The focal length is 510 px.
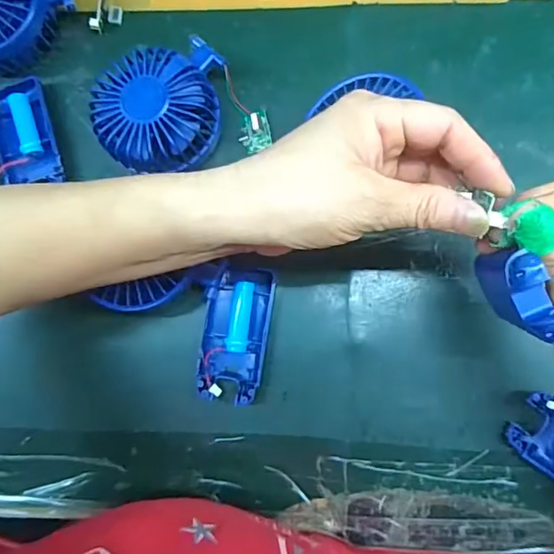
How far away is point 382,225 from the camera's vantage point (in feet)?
0.74

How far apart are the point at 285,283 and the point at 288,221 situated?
14.0cm

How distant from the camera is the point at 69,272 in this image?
0.26 m

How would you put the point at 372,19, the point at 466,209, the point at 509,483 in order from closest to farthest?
the point at 466,209, the point at 509,483, the point at 372,19

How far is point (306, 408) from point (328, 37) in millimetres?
273

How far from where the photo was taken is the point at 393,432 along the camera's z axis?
1.148ft

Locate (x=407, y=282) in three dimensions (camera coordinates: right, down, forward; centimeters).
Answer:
(9.2, 0.3, 35.4)

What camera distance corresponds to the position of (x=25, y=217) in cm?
24.5

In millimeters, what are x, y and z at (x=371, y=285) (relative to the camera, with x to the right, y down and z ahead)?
(67, 5, 356)

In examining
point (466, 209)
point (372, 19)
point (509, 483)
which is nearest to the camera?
point (466, 209)

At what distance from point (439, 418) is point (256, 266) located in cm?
16.3

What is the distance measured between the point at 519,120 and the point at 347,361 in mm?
212

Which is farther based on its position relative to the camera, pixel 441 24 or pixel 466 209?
pixel 441 24

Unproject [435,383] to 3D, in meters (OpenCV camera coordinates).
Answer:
(0.110, 0.073, 0.350)

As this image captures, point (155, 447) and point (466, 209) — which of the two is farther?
point (155, 447)

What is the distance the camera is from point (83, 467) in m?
0.37

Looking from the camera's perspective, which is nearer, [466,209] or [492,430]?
[466,209]

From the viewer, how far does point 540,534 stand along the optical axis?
334 millimetres

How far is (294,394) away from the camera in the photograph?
36.0cm

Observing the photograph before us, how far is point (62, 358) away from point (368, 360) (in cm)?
23.4

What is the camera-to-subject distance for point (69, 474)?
1.218 ft

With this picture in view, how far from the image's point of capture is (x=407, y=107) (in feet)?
0.72

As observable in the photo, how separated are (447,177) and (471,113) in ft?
0.41
